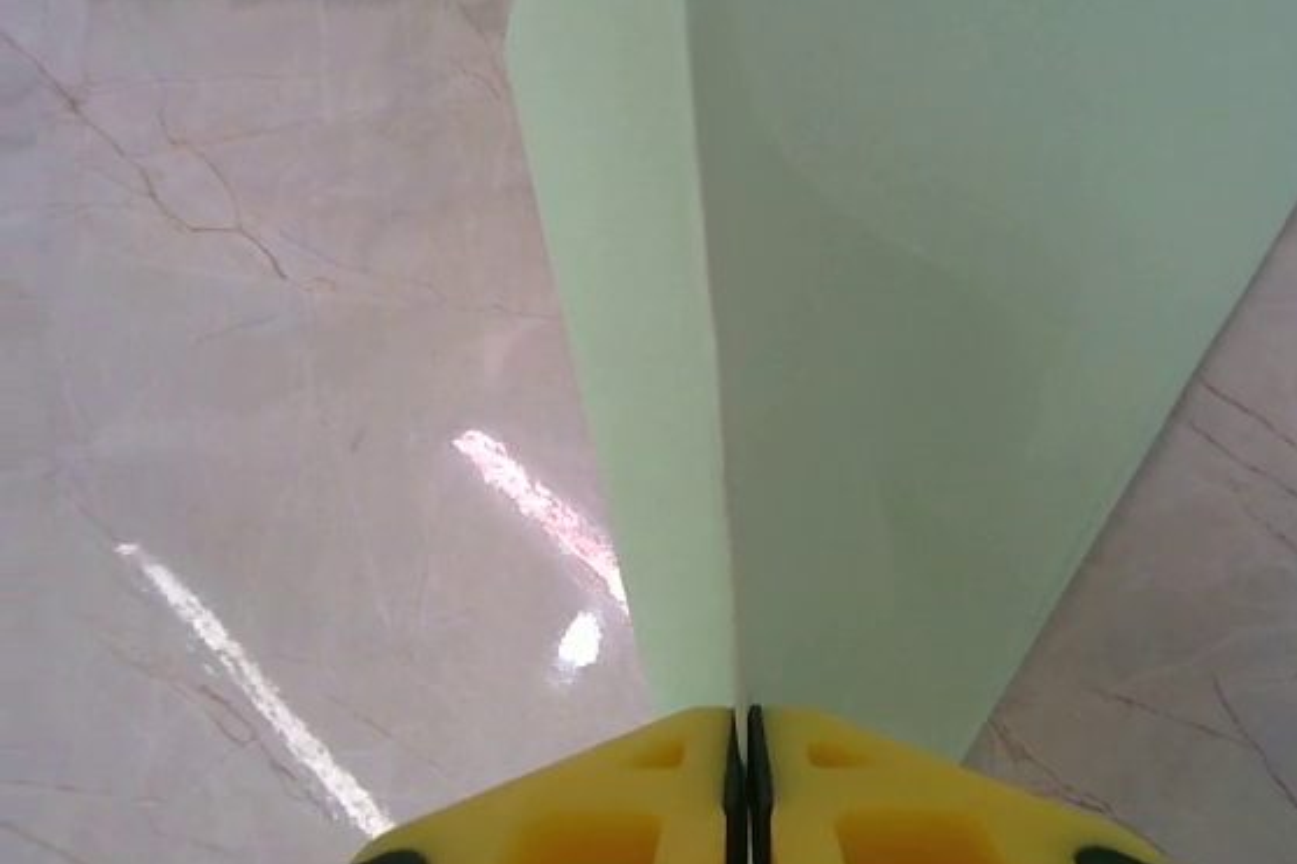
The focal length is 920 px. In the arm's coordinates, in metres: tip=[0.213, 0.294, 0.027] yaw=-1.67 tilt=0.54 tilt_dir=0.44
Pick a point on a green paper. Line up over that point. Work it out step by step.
Green paper: at (923, 147)
Where the gripper would land: (784, 709)
Gap right in the picture ≈ 0.016 m
Gap up in the picture ≈ 0.064 m
Picture right, in the arm's axes = (cos(yaw), sin(yaw)) = (cos(-1.67), sin(-1.67)) = (-0.099, -0.995)
Picture up, in the arm's axes = (-sin(yaw), cos(yaw)) = (0.995, -0.099)
Move = gap right · picture right + gap up · picture up = 0.016 · (-0.099, -0.995) + 0.064 · (0.995, -0.099) = (0.062, -0.022) m
New position = tip + move = (0.213, 0.294) + (0.062, -0.022) = (0.275, 0.272) m
Length of the move = √(0.062² + (-0.022)²) = 0.066 m
Lined up before the move (within 0.02 m)? 0.066 ≥ 0.02, so no
